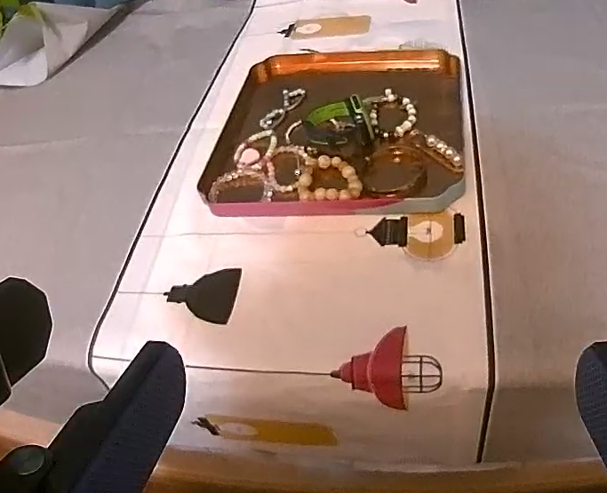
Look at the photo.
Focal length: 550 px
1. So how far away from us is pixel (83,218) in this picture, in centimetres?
It's 56.3 centimetres away.
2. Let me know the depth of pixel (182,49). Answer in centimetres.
It's about 77.2 centimetres away.
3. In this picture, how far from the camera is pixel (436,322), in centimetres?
Around 39.4 centimetres.
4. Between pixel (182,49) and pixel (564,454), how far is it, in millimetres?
It's about 724 millimetres.
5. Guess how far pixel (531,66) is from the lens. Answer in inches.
It's about 22.6 inches away.
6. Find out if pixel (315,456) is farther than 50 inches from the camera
no
